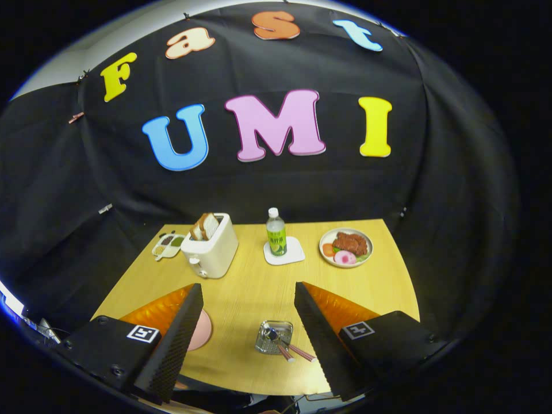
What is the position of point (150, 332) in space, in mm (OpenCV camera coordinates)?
(-57, 69, 55)

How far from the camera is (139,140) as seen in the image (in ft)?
2.335

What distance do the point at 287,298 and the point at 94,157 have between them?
1392mm

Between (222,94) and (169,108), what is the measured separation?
25.9 cm

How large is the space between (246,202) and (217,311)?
1.871 ft

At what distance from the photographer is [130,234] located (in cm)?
104.2

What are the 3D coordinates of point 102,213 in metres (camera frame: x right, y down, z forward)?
(-1.143, 0.030, 0.855)

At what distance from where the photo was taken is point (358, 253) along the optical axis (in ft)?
1.915

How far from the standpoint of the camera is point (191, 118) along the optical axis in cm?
65.1

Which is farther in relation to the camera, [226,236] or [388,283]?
[226,236]

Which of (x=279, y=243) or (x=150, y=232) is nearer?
(x=279, y=243)

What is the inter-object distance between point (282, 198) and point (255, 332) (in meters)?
0.627

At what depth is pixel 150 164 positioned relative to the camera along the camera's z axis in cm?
79.7

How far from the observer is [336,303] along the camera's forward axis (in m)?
0.107

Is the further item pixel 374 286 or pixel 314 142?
pixel 314 142

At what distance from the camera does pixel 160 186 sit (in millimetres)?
872

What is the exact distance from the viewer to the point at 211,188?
85.5cm

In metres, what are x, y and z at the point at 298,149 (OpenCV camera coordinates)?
(0.092, -0.256, 0.707)

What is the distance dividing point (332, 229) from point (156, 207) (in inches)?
39.57

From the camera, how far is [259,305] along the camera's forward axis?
1.604ft

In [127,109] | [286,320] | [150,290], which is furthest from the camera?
[127,109]

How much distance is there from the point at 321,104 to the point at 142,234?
53.75 inches

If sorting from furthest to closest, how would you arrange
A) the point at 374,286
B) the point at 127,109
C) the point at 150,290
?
1. the point at 127,109
2. the point at 150,290
3. the point at 374,286
